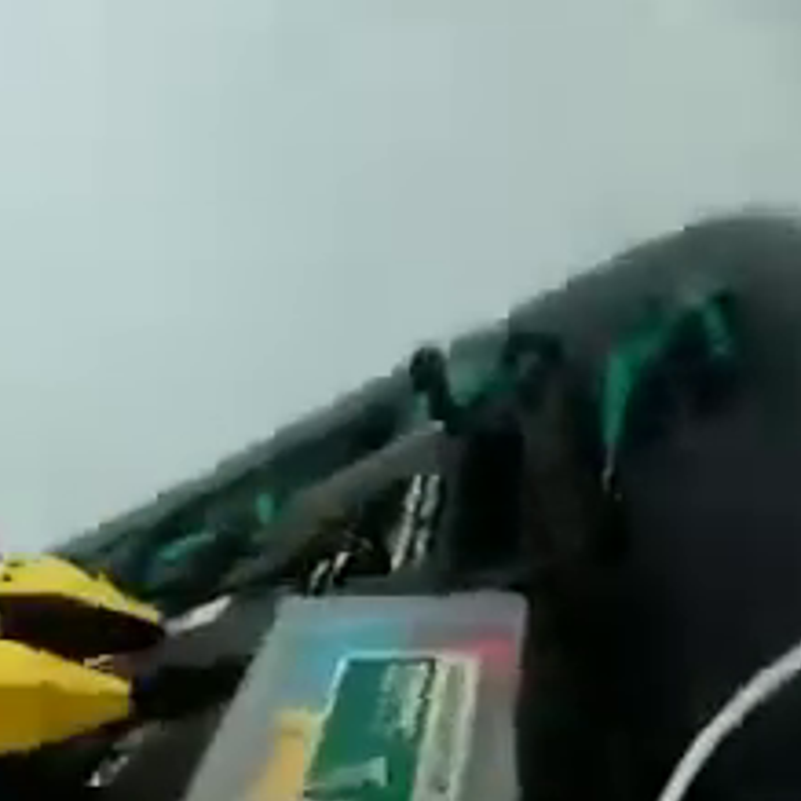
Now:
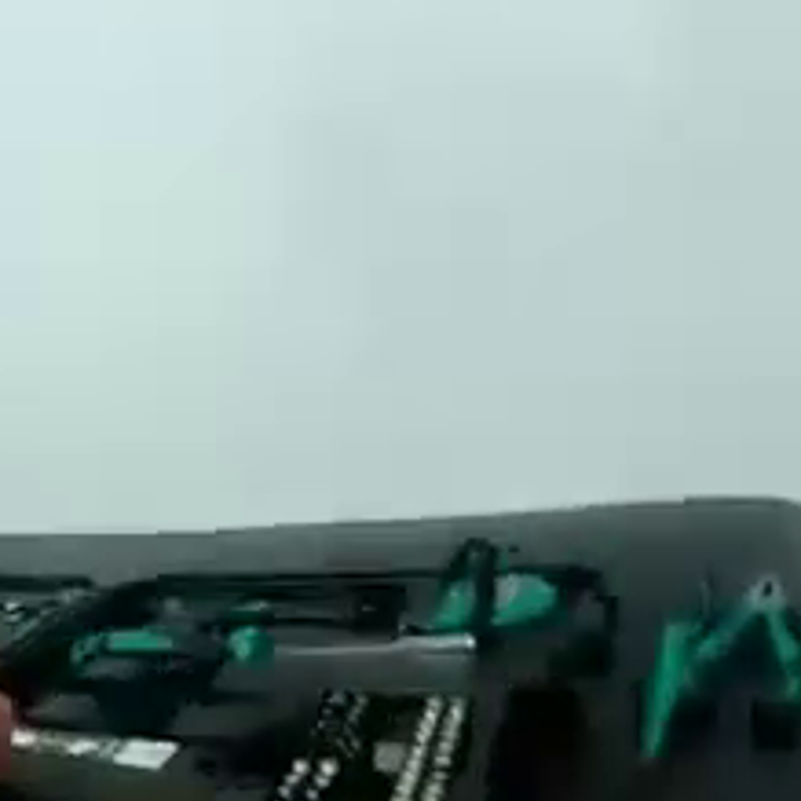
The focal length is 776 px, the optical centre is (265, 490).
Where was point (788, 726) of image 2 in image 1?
[723, 382]
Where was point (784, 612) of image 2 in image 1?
[714, 298]
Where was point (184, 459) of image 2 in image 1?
[190, 400]
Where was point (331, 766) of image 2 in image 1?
[342, 557]
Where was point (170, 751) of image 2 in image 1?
[223, 603]
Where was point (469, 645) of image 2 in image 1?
[439, 428]
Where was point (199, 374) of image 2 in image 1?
[170, 324]
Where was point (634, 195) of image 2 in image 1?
[463, 9]
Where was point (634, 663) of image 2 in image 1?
[583, 391]
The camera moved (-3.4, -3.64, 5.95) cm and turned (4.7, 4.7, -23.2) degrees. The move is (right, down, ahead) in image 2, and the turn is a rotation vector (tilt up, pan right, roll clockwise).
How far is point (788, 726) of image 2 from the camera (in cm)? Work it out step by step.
Match in image 1: (723, 382)
Lens distortion: too large to triangulate
Depth ~ 24.5 cm
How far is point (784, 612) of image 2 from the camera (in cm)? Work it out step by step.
Match in image 1: (714, 298)
Lens distortion: too large to triangulate
Depth ~ 32.0 cm
